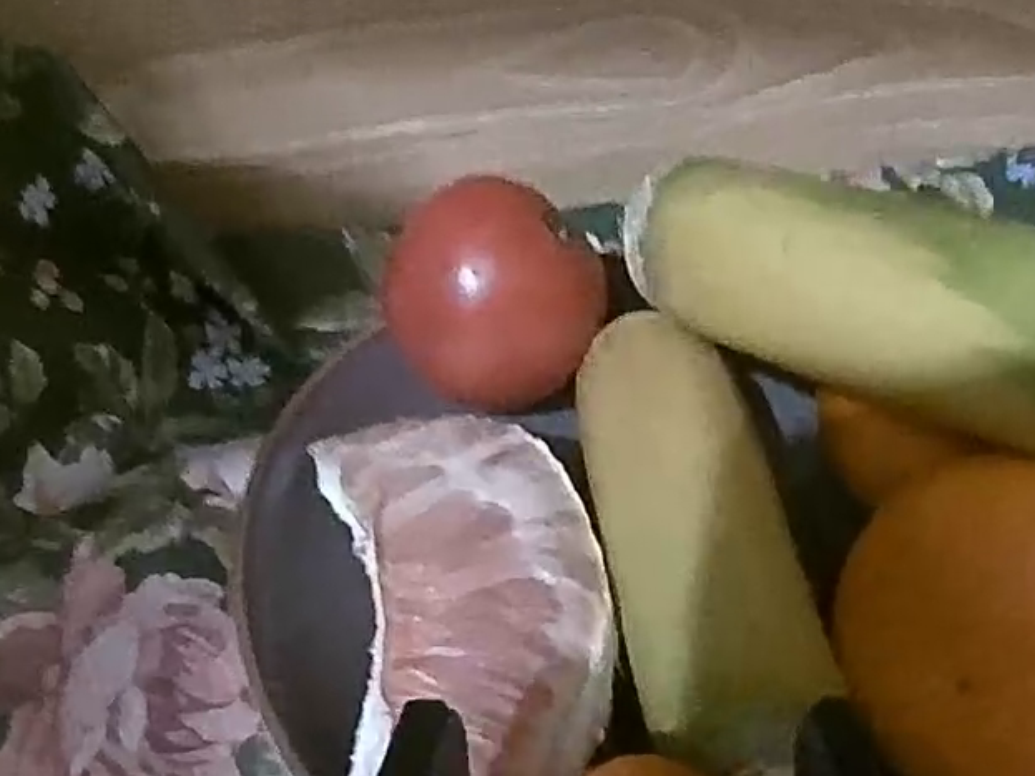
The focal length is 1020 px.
Prompt: Before I pick it up, is the tomato wider than 0.086 m?
(A) Yes (B) No
Response: (B) No

Prompt: Which is the far one, the tomato or the mandarin near (1009, 623)?
(A) the mandarin (B) the tomato
Response: (B) the tomato

Prompt: Tell me the distance from the camera to the peeled pomelo wedge.
(A) 0.11 m (B) 0.18 m (C) 0.07 m (D) 0.29 m
Response: (B) 0.18 m

